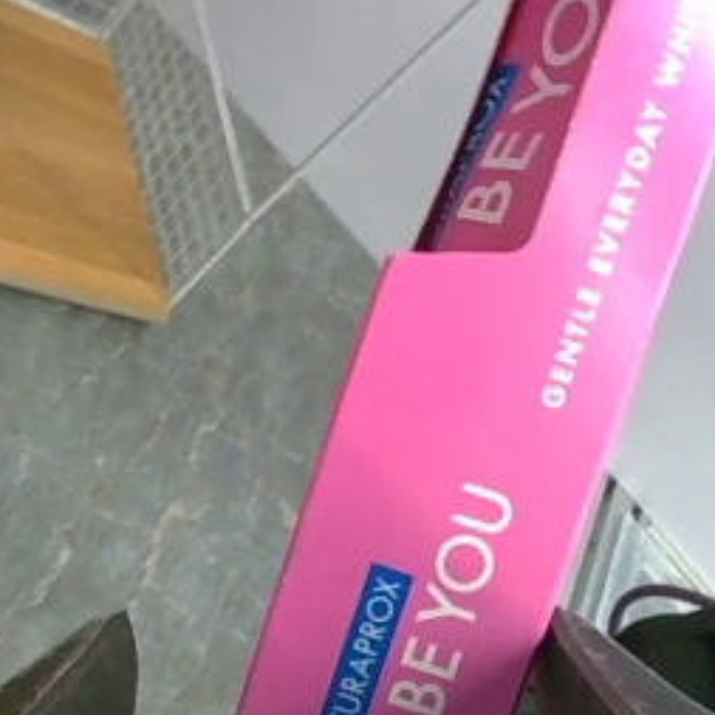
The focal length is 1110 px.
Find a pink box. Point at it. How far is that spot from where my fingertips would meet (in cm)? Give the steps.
Where the fingertips would meet: at (331, 639), depth ≈ 14.9 cm
Pink box: at (507, 334), depth ≈ 13.6 cm
Forward = object depth - fingertip depth = 13.6 - 14.9 = -1.3 cm
Right of the fingertips ≈ 2.2 cm
Down from the fingertips ≈ -3.9 cm
Straight-line distance = √(forward² + right² + down²) = √((-1.3)² + 2.2² + (-3.9)²) = 4.7 cm
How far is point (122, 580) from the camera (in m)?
0.471
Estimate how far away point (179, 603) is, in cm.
48.7
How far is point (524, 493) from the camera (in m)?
0.136
